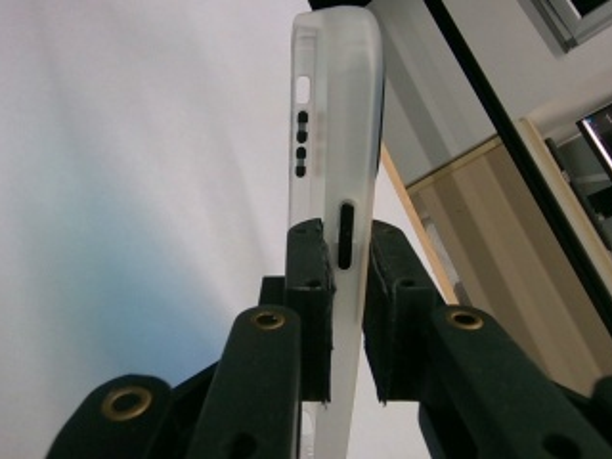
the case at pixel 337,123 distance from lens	3.2 inches
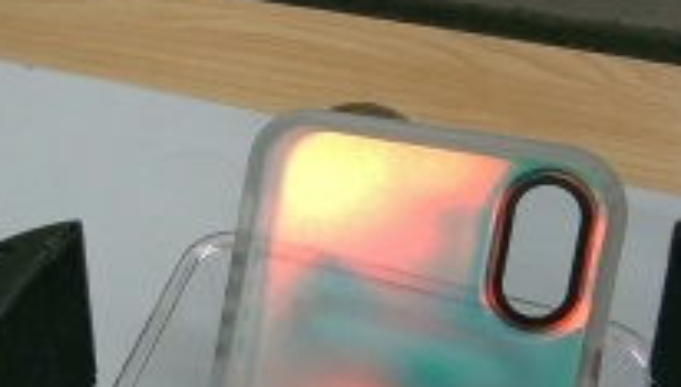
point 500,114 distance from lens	12.4 inches
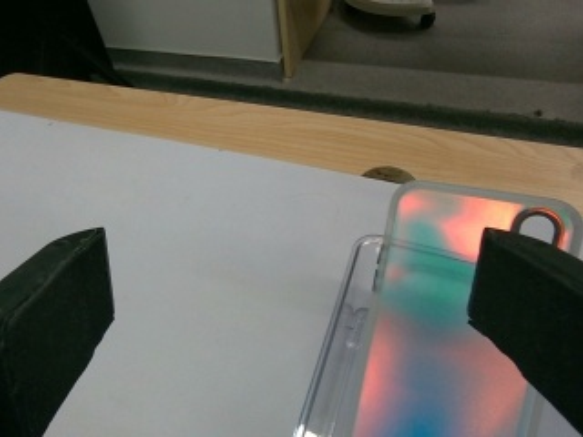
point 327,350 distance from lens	6.6 inches
